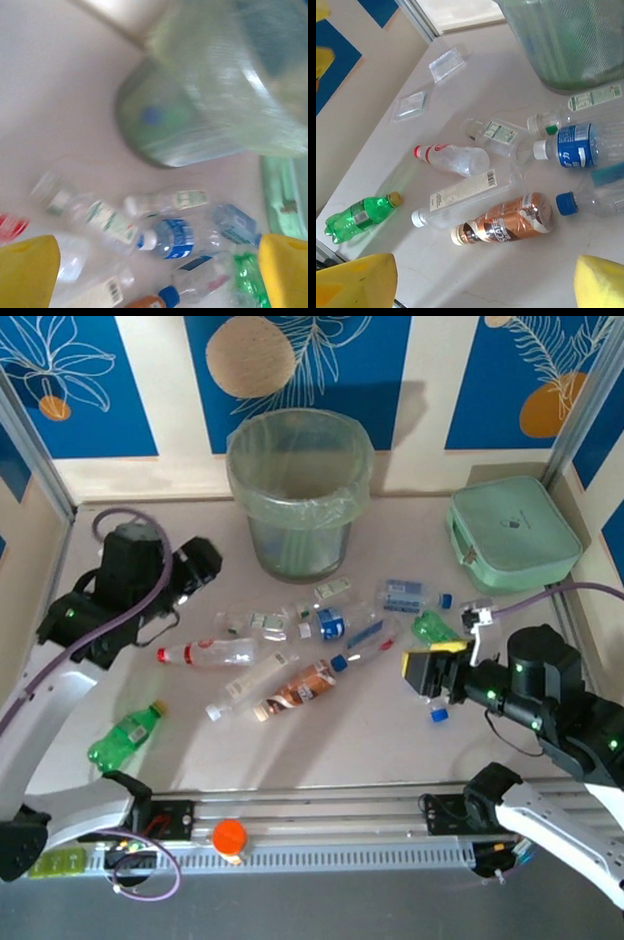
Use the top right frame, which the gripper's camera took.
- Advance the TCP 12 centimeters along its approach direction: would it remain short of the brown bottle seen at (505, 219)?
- Yes.
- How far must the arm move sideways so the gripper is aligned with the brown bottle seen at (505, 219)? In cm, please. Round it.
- Roughly 3 centimeters right for the brown bottle seen at (505, 219).
